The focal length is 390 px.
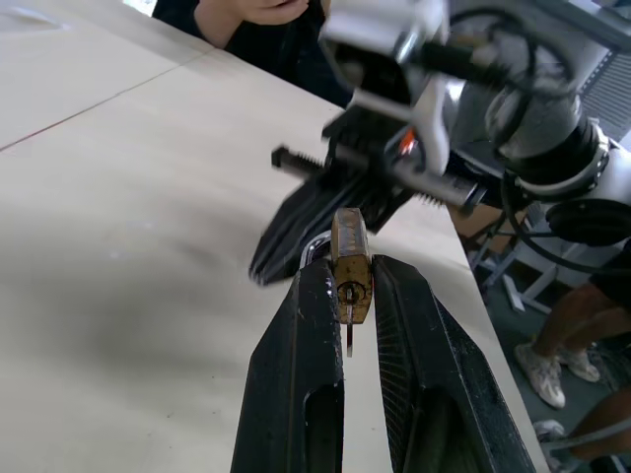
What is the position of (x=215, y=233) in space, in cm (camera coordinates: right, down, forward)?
(-6.8, -0.3, 26.5)

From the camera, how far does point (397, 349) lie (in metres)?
0.07

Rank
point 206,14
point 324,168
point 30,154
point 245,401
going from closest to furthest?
point 245,401, point 324,168, point 30,154, point 206,14

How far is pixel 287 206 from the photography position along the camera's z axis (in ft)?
0.55

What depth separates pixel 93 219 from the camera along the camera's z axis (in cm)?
22.7

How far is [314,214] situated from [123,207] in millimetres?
148

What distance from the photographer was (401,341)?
6.6 cm

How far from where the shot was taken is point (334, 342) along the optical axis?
6.5 cm

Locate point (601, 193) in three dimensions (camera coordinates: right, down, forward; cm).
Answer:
(20.8, -3.2, 27.9)

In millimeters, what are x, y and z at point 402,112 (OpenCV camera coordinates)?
(39, -56, 172)

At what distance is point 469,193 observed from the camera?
6.59 inches

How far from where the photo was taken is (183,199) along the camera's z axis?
0.911 feet

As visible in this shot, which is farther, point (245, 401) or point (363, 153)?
point (363, 153)

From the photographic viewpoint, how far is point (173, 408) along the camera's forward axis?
0.539 feet

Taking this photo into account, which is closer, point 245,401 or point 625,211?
point 245,401

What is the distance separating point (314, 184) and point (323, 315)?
4.43 inches

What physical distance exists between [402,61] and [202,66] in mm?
452

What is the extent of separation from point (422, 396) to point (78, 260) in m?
0.20

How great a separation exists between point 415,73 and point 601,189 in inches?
8.44

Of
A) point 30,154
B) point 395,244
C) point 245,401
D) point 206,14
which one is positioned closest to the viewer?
point 245,401

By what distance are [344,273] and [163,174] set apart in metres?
0.23

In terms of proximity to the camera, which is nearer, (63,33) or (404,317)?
(404,317)

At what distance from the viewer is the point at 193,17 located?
622 millimetres
